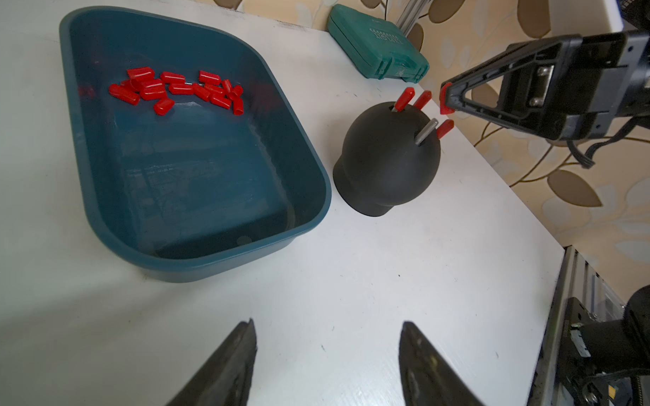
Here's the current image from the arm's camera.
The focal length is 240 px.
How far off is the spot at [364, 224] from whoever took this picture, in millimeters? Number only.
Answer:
303
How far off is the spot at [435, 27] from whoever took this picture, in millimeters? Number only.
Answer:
683
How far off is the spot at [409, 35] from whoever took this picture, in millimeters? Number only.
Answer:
739
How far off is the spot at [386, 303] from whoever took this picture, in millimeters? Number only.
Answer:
257
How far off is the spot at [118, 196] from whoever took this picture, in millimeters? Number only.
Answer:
191
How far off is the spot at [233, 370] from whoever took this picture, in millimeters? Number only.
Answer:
76
